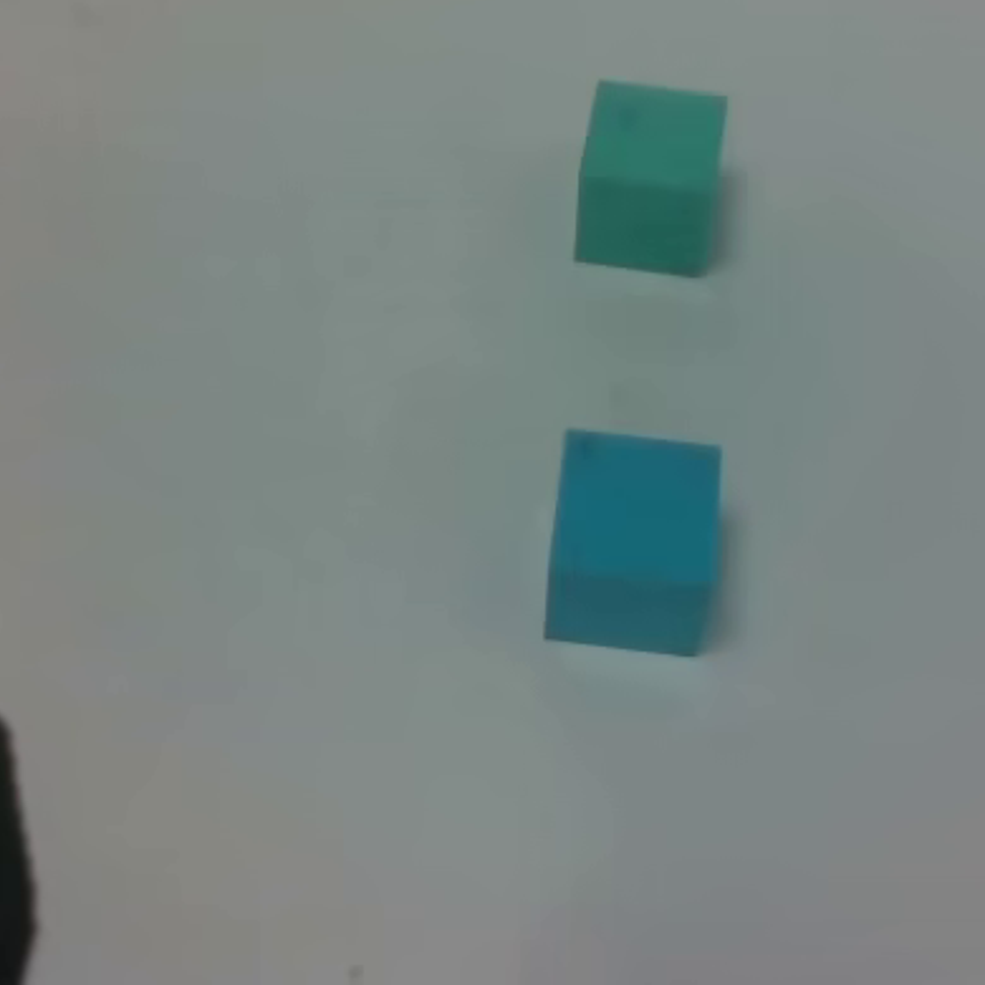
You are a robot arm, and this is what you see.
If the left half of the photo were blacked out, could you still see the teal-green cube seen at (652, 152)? yes
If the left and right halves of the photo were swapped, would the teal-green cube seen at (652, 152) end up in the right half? no
